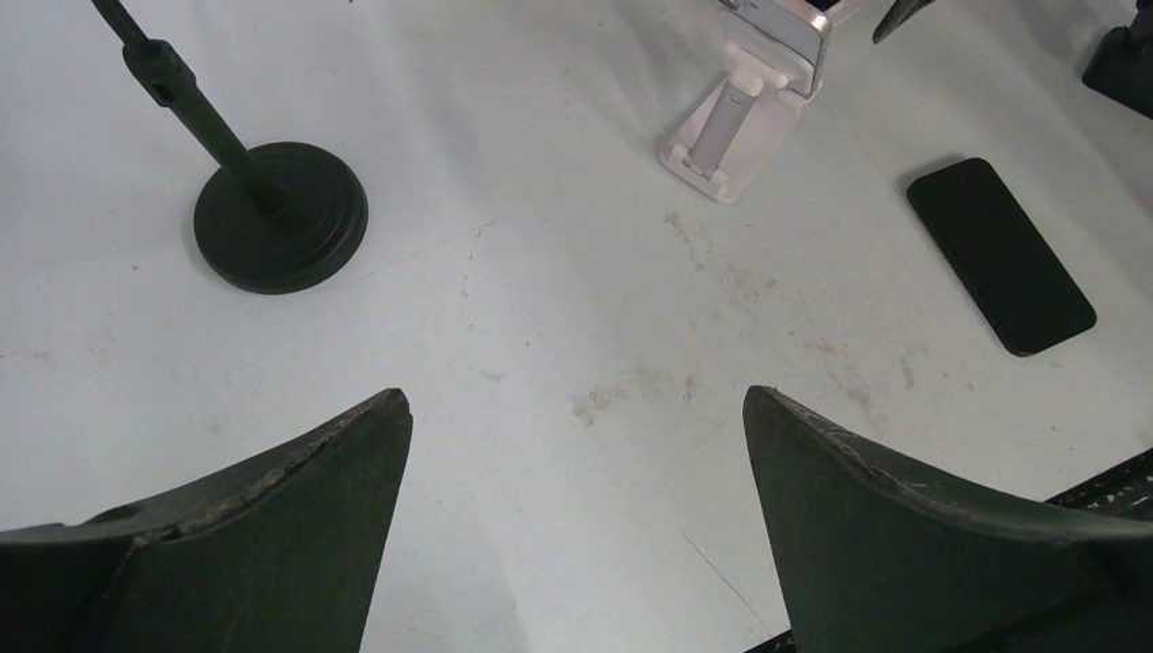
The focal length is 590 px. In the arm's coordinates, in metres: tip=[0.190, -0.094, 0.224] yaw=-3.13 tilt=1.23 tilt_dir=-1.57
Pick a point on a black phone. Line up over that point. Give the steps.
Black phone: at (1031, 299)
Spot straight below the gripper: (563, 479)
Offset right in the picture ≈ 0.328 m
Offset up in the picture ≈ 0.121 m
Picture right, in the arm's axes = (cos(yaw), sin(yaw)) = (cos(-3.13), sin(-3.13)) = (-1.000, -0.012)
Picture up, in the arm's axes = (-sin(yaw), cos(yaw)) = (0.012, -1.000)
Move = offset right × picture right + offset up × picture up = 0.328 × (-1.000, -0.012) + 0.121 × (0.012, -1.000) = (-0.327, -0.125) m
New position = tip + move = (0.190, -0.094) + (-0.327, -0.125) = (-0.137, -0.219) m
Length of the move = √((-0.327)² + (-0.125)²) = 0.350 m
Lined up before the move (within 0.02 m)? 0.350 ≥ 0.02, so no
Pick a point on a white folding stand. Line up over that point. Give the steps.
White folding stand: at (718, 150)
Spot straight below the gripper: (563, 479)
Offset right in the picture ≈ 0.104 m
Offset up in the picture ≈ 0.214 m
Picture right, in the arm's axes = (cos(yaw), sin(yaw)) = (cos(-3.13), sin(-3.13)) = (-1.000, -0.012)
Picture up, in the arm's axes = (-sin(yaw), cos(yaw)) = (0.012, -1.000)
Move = offset right × picture right + offset up × picture up = 0.104 × (-1.000, -0.012) + 0.214 × (0.012, -1.000) = (-0.101, -0.215) m
New position = tip + move = (0.190, -0.094) + (-0.101, -0.215) = (0.089, -0.309) m
Length of the move = √((-0.101)² + (-0.215)²) = 0.238 m
Lined up before the move (within 0.02 m)? 0.238 ≥ 0.02, so no
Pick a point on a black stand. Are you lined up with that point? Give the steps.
Black stand: at (282, 204)
Spot straight below the gripper: (563, 479)
Offset right in the picture ≈ -0.188 m
Offset up in the picture ≈ 0.176 m
Picture right, in the arm's axes = (cos(yaw), sin(yaw)) = (cos(-3.13), sin(-3.13)) = (-1.000, -0.012)
Picture up, in the arm's axes = (-sin(yaw), cos(yaw)) = (0.012, -1.000)
Move = offset right × picture right + offset up × picture up = -0.188 × (-1.000, -0.012) + 0.176 × (0.012, -1.000) = (0.190, -0.174) m
New position = tip + move = (0.190, -0.094) + (0.190, -0.174) = (0.380, -0.268) m
Length of the move = √(0.190² + (-0.174)²) = 0.258 m
Lined up (within 0.02 m)? 0.258 ≥ 0.02, so no
